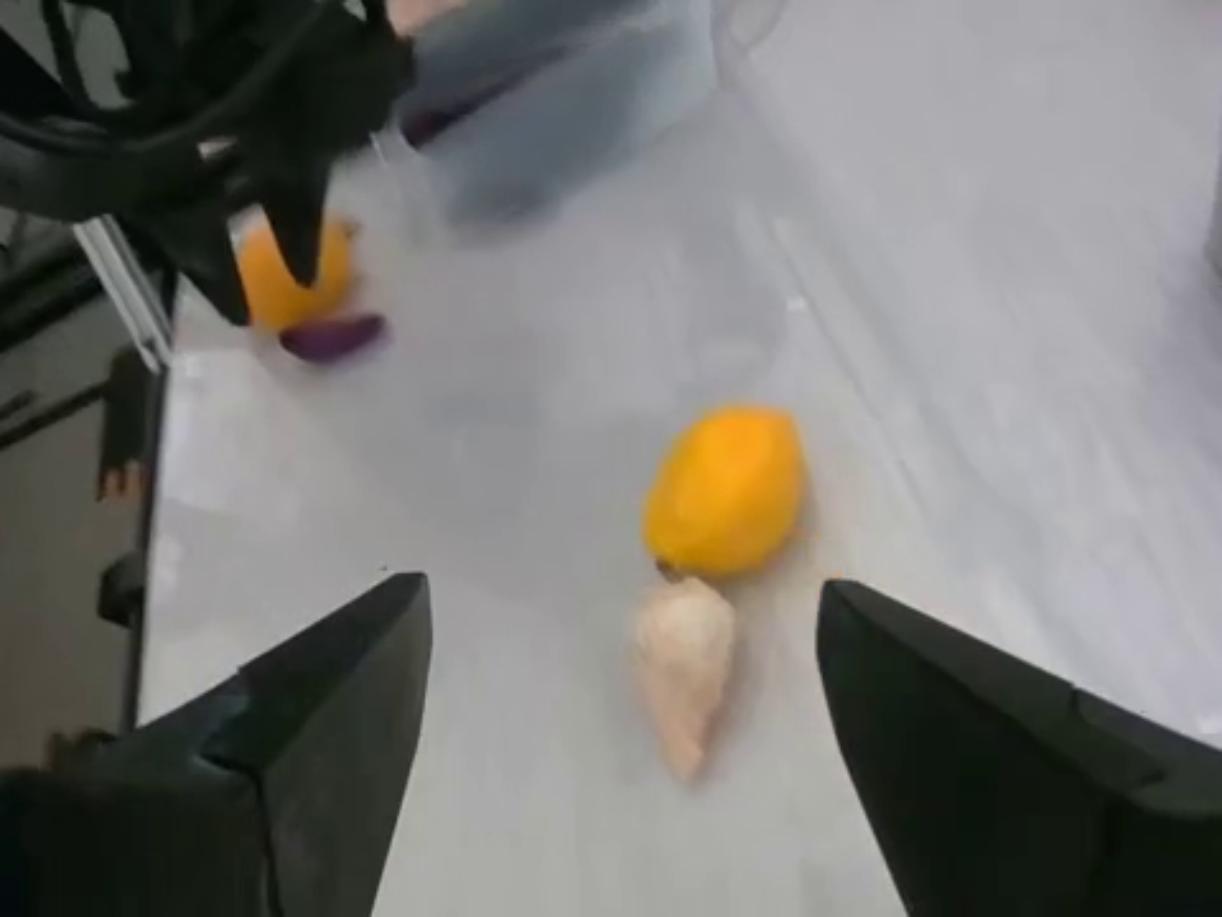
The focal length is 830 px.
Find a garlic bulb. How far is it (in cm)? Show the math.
Position in the image: (686, 668)
Endpoints: (686, 579), (686, 783)
Span in pixels = 783 - 579 = 204 px
True span: about 6.9 cm
Depth = focal length * true span / span in pixels = 830 * 6.9 / 204 = 28.1 cm
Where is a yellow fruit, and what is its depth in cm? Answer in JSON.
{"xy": [726, 490], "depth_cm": 27.9}
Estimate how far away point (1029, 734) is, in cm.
6.7
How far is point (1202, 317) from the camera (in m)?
0.286
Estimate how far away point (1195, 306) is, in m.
0.289
